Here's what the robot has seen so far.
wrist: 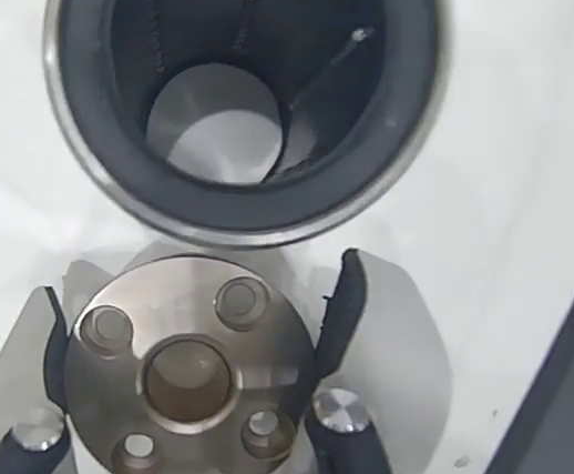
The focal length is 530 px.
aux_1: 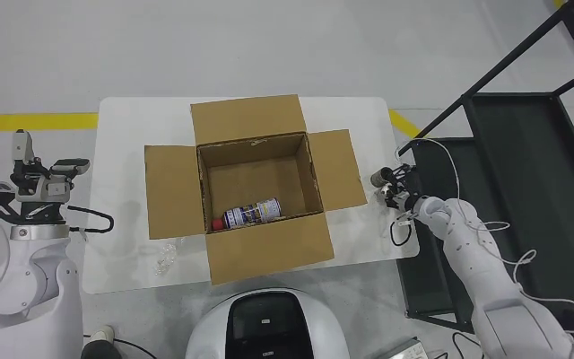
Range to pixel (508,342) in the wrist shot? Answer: 14.9 centimeters
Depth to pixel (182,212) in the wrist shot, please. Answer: 7.3 centimeters
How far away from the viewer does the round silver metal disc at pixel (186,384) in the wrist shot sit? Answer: 10.6 centimeters
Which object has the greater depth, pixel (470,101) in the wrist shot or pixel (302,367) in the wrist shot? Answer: pixel (470,101) in the wrist shot
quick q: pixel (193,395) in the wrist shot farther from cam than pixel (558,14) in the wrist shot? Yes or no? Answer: no
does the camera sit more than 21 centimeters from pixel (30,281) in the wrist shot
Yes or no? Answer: no
